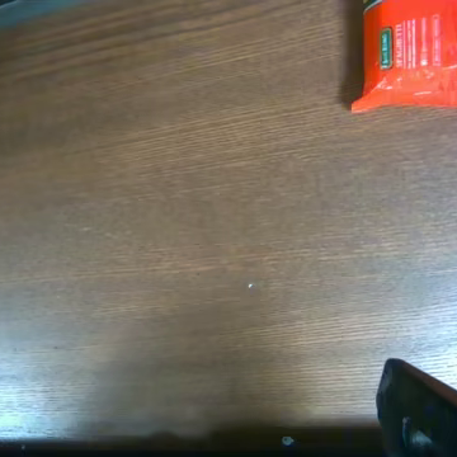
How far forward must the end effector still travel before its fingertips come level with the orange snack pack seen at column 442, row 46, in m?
About 0.191 metres
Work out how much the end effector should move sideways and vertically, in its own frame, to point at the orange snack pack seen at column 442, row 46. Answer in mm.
155 millimetres right, 69 millimetres up
